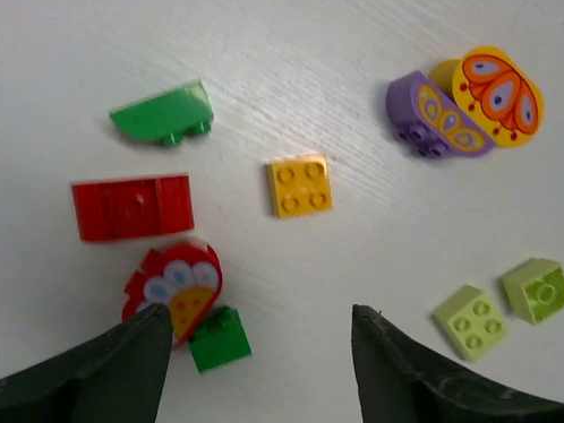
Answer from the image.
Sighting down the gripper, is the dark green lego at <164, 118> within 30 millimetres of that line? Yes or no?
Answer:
no
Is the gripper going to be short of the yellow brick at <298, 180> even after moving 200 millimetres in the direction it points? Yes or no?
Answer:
no
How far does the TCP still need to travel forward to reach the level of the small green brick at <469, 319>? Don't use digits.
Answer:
seventy-one millimetres
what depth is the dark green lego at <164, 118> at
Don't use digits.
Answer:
two hundred seventeen millimetres
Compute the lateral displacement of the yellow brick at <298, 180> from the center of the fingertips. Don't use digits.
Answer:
seventeen millimetres right
